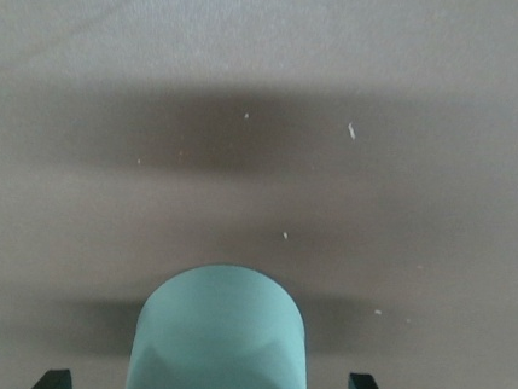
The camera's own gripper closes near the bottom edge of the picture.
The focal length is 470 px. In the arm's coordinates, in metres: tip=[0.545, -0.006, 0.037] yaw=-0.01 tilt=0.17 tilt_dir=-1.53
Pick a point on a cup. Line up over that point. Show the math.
Cup: pixel (214, 369)
Spot straight below the gripper: (219, 325)
Offset right in the picture ≈ 0.001 m
Offset up in the picture ≈ 0.018 m, ignoring height (the point only appears below the landing spot because of the viewpoint)
Picture right, in the arm's axes = (cos(yaw), sin(yaw)) = (cos(-0.01), sin(-0.01)) = (1.000, -0.010)
Picture up, in the arm's axes = (-sin(yaw), cos(yaw)) = (0.010, 1.000)
Move = offset right × picture right + offset up × picture up = 0.001 × (1.000, -0.010) + 0.018 × (0.010, 1.000) = (0.001, 0.018) m
New position = tip + move = (0.545, -0.006) + (0.001, 0.018) = (0.546, 0.012) m
Length of the move = √(0.001² + 0.018²) = 0.018 m
Lined up before the move (within 0.02 m)? 0.018 < 0.02, so yes
